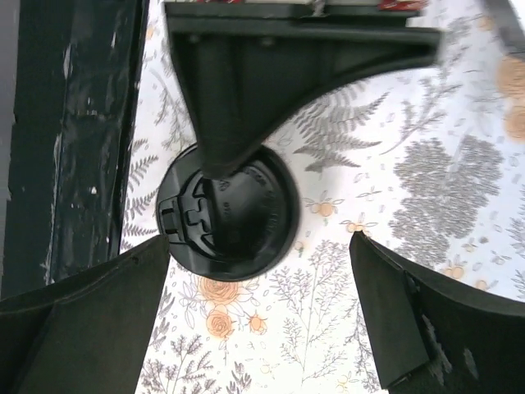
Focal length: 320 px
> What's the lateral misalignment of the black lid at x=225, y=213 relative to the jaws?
left 0.020 meters
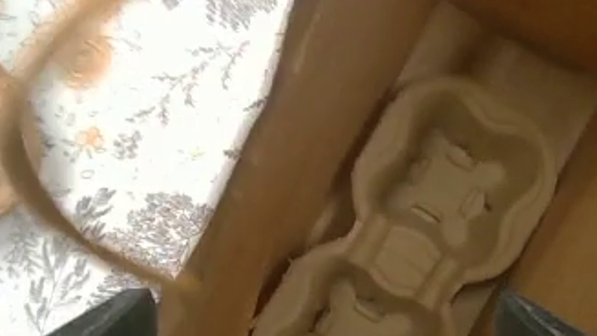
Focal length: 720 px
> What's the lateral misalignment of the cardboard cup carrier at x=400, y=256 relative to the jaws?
right 0.040 meters
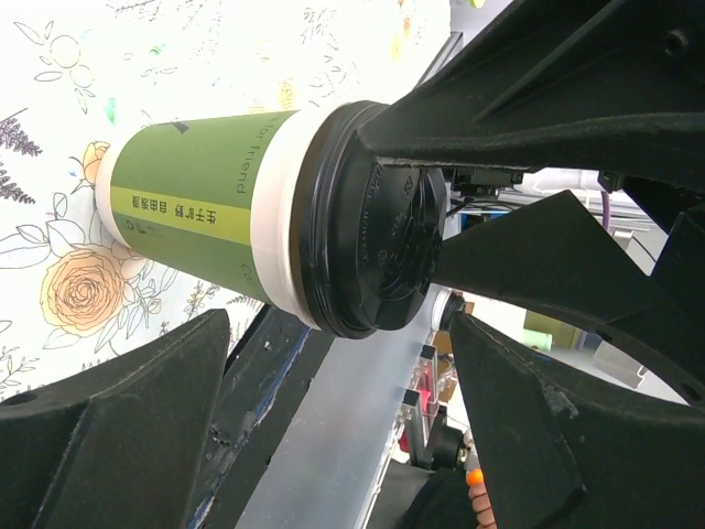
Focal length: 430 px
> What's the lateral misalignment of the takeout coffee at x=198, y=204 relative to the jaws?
left 0.049 meters
